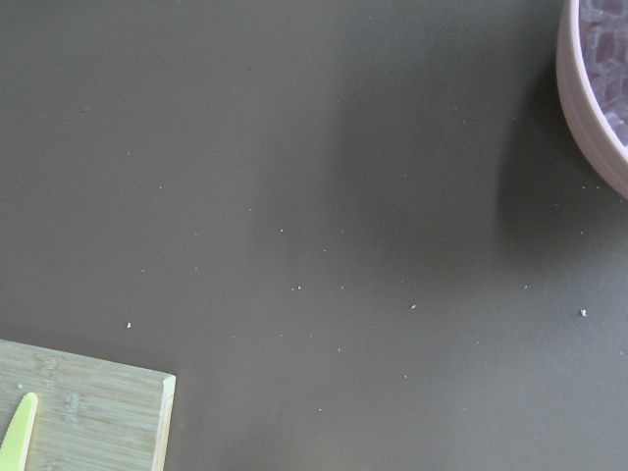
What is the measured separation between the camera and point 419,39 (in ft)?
0.975

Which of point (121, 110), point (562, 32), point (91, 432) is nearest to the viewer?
point (562, 32)

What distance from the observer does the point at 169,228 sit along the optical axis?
12.46 inches

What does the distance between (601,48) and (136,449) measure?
36.8cm

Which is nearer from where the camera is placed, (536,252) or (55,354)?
(536,252)

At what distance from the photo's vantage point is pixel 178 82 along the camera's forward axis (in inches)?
12.71

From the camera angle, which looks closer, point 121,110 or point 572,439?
point 572,439

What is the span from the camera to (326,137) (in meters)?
0.303

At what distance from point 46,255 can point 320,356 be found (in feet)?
0.696

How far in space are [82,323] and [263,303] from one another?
13.3 cm

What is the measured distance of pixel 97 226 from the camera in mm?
325

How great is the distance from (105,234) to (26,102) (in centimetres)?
12.3

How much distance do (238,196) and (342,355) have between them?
126 millimetres

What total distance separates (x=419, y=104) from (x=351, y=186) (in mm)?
69

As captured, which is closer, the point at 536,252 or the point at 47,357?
the point at 536,252

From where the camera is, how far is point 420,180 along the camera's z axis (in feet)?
0.954

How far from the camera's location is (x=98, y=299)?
1.053 feet

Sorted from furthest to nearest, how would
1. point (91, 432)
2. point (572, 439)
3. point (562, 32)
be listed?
point (91, 432) → point (572, 439) → point (562, 32)

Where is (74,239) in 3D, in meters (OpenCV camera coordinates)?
(-0.174, 0.004, 0.327)

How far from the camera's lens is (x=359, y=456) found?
0.935 feet

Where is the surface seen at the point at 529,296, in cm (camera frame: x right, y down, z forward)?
(13.0, 3.8, 27.6)

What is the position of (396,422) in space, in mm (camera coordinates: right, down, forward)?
(51, 118, 283)

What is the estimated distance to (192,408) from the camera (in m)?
0.304
